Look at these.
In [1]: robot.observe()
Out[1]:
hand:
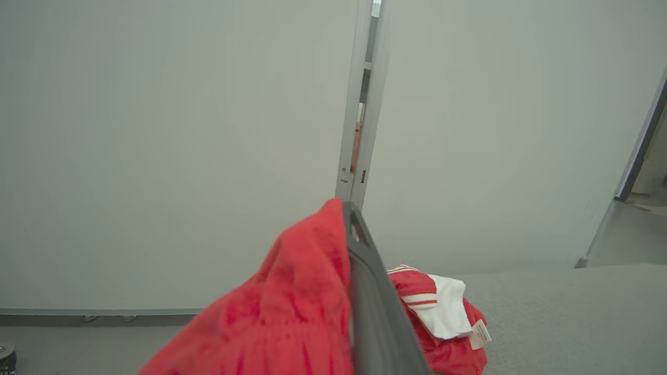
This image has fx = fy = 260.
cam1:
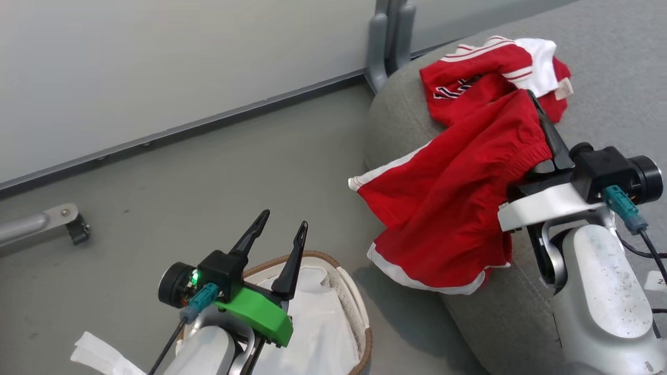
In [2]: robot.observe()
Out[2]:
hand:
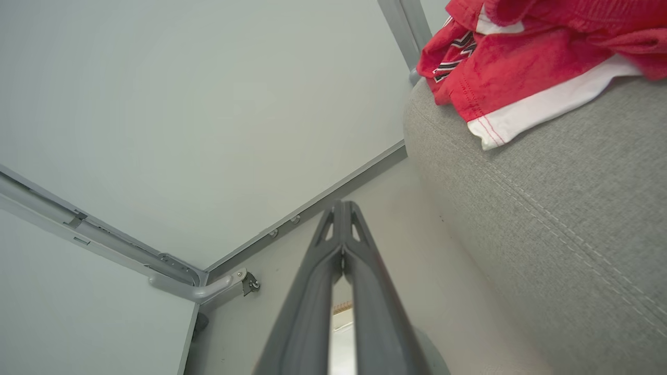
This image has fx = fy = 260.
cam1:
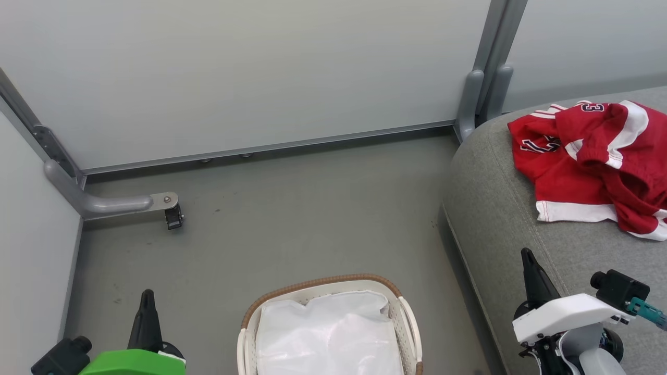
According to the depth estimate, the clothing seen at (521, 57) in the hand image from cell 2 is 20.1 cm from the camera.
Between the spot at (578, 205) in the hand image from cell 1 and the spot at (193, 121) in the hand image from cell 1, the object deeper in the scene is the spot at (578, 205) in the hand image from cell 1.
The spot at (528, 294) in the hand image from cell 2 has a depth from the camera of 21.1 cm.
